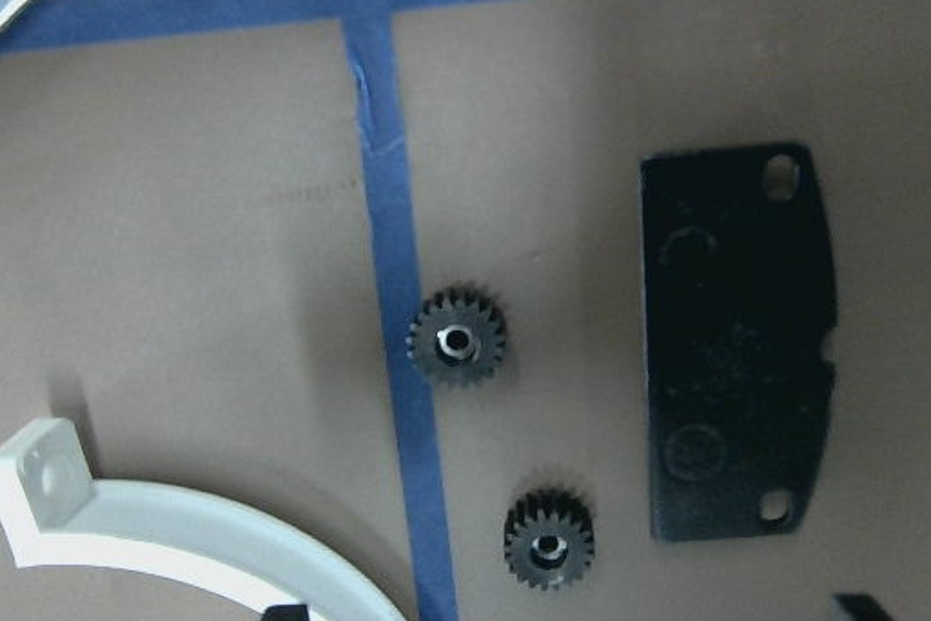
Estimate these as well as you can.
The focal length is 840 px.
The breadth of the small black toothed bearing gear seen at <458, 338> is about 2 cm.
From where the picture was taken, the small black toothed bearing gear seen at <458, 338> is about 19 cm away.
